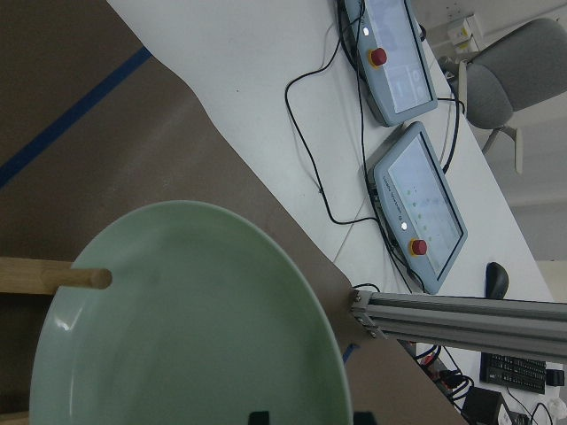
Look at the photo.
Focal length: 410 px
[INFO] point (203, 387) camera depth: 21.0 centimeters
[INFO] more remote of point (187, 142) and point (155, 283): point (187, 142)
[INFO] depth to point (295, 146): 61.0 centimeters
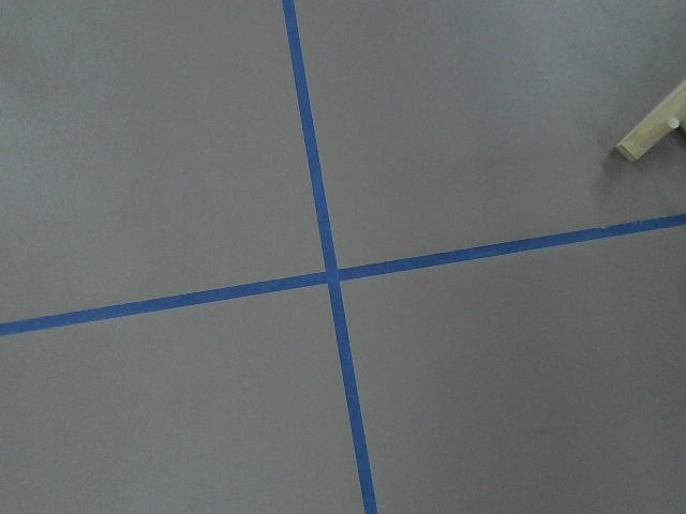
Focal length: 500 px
[INFO] point (419, 131) camera depth: 42.9 centimeters
[INFO] depth to point (478, 484): 40.0 centimeters
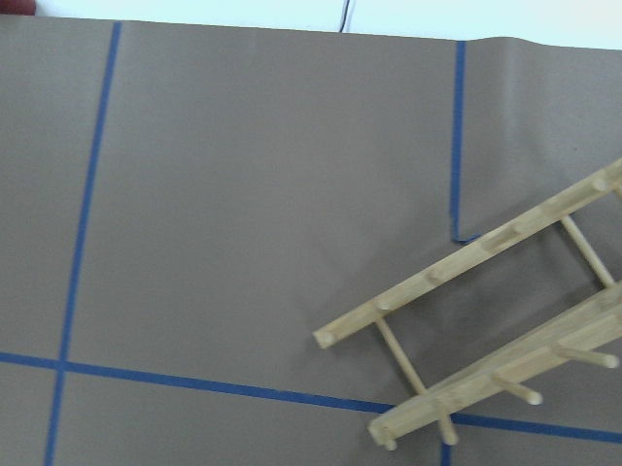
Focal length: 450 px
[INFO] point (193, 37) camera depth: 52.1 centimeters
[INFO] depth to point (340, 128): 48.7 centimeters
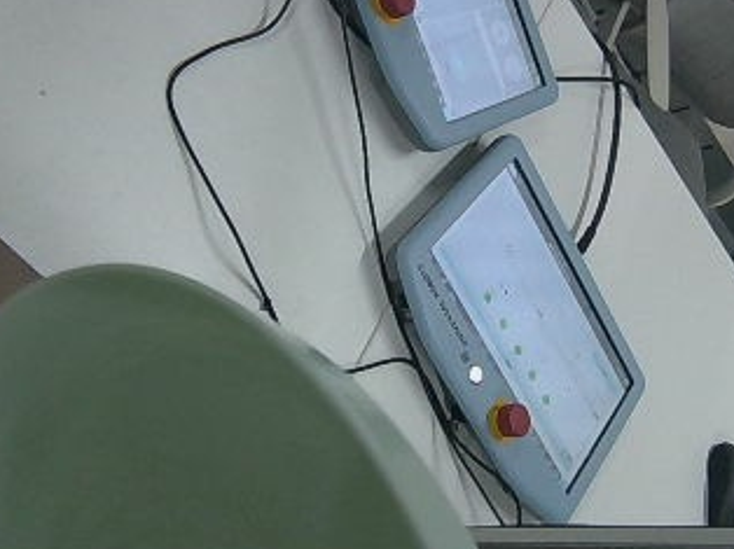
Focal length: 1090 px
[INFO] point (464, 96) camera depth: 89.5 centimeters
[INFO] depth to point (690, 547): 45.3 centimeters
